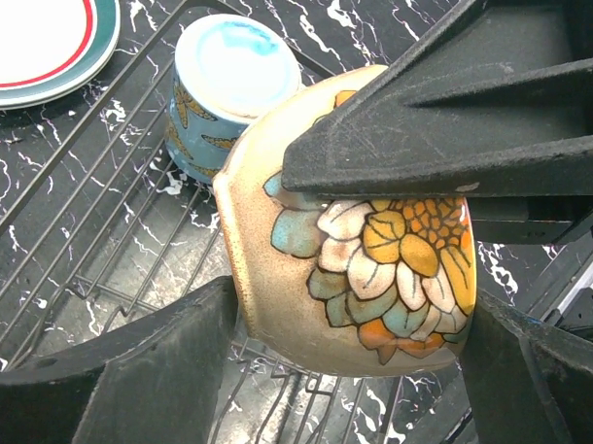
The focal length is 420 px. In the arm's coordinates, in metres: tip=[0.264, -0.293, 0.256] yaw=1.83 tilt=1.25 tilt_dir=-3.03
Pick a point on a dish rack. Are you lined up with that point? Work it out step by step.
Dish rack: at (102, 271)
Where the gripper would land if it went straight down: (341, 287)
Offset right in the picture: about -0.101 m
Offset up in the picture: about 0.052 m
Picture right, in the arm's axes = (cos(yaw), sin(yaw)) = (cos(1.83), sin(1.83)) = (-0.256, 0.967)
Picture up, in the arm's axes = (-sin(yaw), cos(yaw)) = (-0.967, -0.256)
Move = offset right * picture right + offset up * picture up = -0.101 * (-0.256, 0.967) + 0.052 * (-0.967, -0.256) = (-0.024, -0.111) m
New position = tip + move = (0.264, -0.293) + (-0.024, -0.111) = (0.240, -0.404) m
Distance to move = sqrt((-0.024)^2 + (-0.111)^2) = 0.114 m
Lined up (within 0.02 m)? 0.114 >= 0.02, so no
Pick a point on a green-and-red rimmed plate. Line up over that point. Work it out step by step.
Green-and-red rimmed plate: at (36, 46)
Where the gripper would land if it went straight down: (341, 287)
Offset right in the picture: about -0.181 m
Offset up in the picture: about 0.230 m
Picture right, in the arm's axes = (cos(yaw), sin(yaw)) = (cos(1.83), sin(1.83)) = (-0.256, 0.967)
Picture up, in the arm's axes = (-sin(yaw), cos(yaw)) = (-0.967, -0.256)
Move = offset right * picture right + offset up * picture up = -0.181 * (-0.256, 0.967) + 0.230 * (-0.967, -0.256) = (-0.176, -0.234) m
New position = tip + move = (0.264, -0.293) + (-0.176, -0.234) = (0.088, -0.527) m
Distance to move = sqrt((-0.176)^2 + (-0.234)^2) = 0.293 m
Lined up before moving (within 0.02 m)? 0.293 >= 0.02, so no
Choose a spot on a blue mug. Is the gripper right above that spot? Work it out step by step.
Blue mug: at (236, 77)
Where the gripper would land if it went straight down: (341, 287)
Offset right in the picture: about -0.032 m
Offset up in the picture: about 0.154 m
Picture right, in the arm's axes = (cos(yaw), sin(yaw)) = (cos(1.83), sin(1.83)) = (-0.256, 0.967)
Picture up, in the arm's axes = (-sin(yaw), cos(yaw)) = (-0.967, -0.256)
Move = offset right * picture right + offset up * picture up = -0.032 * (-0.256, 0.967) + 0.154 * (-0.967, -0.256) = (-0.141, -0.070) m
New position = tip + move = (0.264, -0.293) + (-0.141, -0.070) = (0.123, -0.363) m
Distance to move = sqrt((-0.141)^2 + (-0.070)^2) = 0.157 m
Lined up (within 0.02 m)? 0.157 >= 0.02, so no
